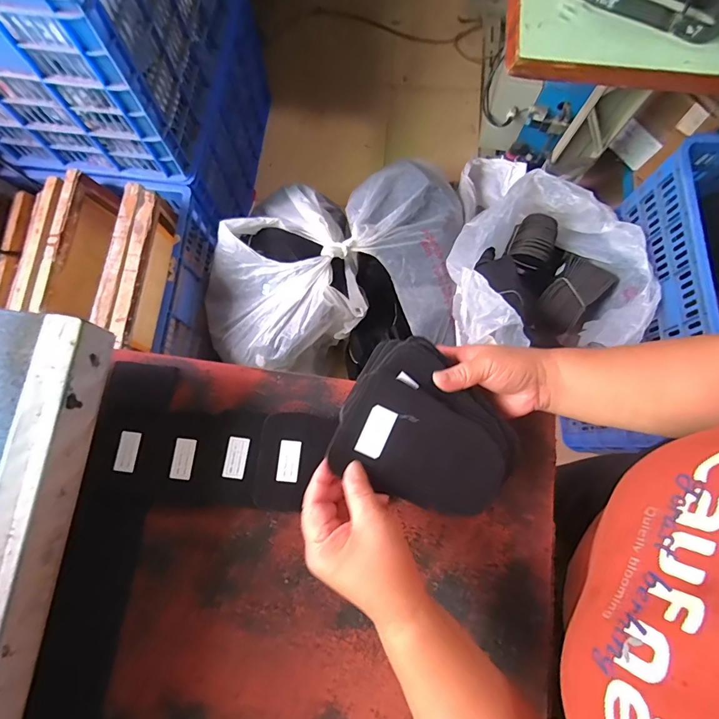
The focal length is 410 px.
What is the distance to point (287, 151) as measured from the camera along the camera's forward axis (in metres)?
1.41

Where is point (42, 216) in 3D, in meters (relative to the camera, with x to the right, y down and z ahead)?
(-0.654, -0.296, 0.853)

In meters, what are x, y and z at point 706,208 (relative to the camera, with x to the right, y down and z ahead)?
(0.668, -0.291, 0.796)

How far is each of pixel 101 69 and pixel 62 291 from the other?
1.399 feet

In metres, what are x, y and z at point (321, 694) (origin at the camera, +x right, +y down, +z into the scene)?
(-0.037, 0.320, 0.395)

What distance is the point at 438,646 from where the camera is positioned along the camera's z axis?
29.6 centimetres

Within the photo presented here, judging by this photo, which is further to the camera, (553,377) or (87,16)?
(87,16)

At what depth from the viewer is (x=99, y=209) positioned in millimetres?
929

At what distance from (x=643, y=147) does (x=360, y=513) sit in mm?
1328

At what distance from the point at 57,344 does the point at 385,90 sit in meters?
1.50

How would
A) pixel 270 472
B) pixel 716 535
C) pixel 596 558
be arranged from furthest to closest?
pixel 270 472 > pixel 596 558 > pixel 716 535

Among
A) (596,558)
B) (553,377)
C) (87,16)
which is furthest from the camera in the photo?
(87,16)

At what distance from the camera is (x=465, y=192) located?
3.794ft

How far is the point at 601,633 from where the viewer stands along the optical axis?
0.25 meters

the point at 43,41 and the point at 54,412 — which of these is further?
the point at 43,41

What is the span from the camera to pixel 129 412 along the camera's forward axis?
1.447 feet

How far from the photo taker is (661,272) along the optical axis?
0.83 meters

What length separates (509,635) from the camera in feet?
1.33

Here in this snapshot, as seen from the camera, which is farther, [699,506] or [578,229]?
[578,229]

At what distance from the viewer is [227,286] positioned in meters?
1.01

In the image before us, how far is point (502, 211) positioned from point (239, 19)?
87.6cm

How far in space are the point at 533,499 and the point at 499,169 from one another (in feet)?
3.59

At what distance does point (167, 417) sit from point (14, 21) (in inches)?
26.14
